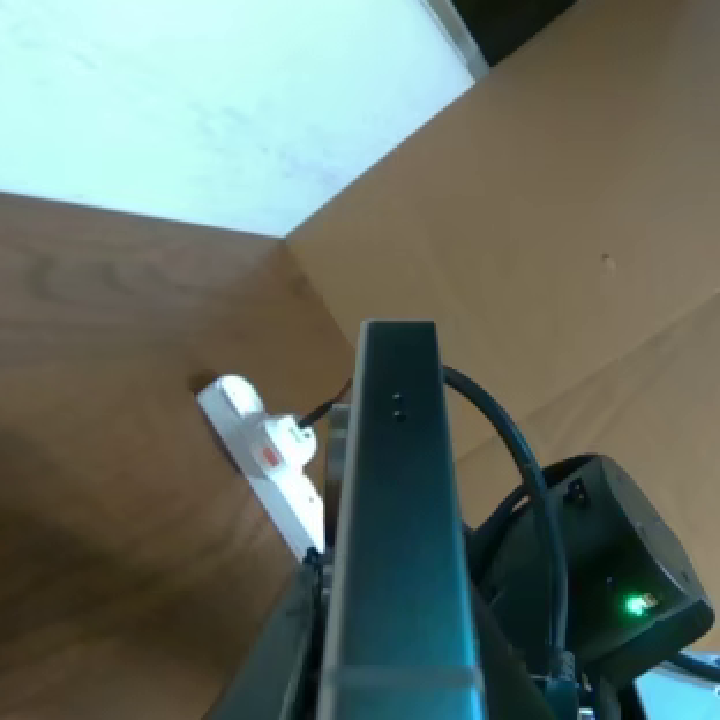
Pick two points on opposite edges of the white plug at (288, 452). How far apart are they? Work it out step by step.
Physical span ≈ 6.9 cm
Edges: (248, 478), (314, 436)
Span in pixels = sqrt((314 - 248)^2 + (478 - 436)^2) = 78 px
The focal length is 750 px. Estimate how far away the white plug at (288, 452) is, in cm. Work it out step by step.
Depth = focal length * physical span / span in pixels = 750 * 6.9 / 78 = 66.3 cm
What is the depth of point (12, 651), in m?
0.388
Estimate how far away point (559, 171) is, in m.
0.987
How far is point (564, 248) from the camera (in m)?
0.986
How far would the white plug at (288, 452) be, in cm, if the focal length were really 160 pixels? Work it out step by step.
Depth = focal length * physical span / span in pixels = 160 * 6.9 / 78 = 14.2 cm
